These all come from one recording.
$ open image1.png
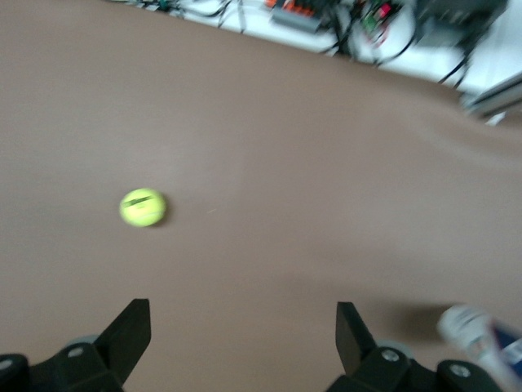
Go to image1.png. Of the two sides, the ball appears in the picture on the left.
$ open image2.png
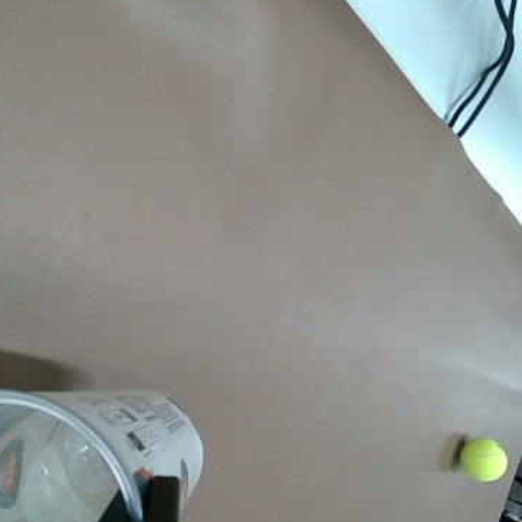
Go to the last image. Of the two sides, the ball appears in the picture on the right.
